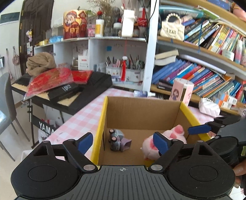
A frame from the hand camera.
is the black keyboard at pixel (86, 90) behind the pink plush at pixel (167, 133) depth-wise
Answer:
Yep
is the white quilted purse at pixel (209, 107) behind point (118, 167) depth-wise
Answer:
Yep
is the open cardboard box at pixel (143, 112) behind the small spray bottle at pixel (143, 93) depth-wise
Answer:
Nope
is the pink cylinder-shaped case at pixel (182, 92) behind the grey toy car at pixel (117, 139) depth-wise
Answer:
Yep
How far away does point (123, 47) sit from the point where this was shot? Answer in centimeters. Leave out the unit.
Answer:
81.8
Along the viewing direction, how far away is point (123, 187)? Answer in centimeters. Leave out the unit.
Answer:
4.5
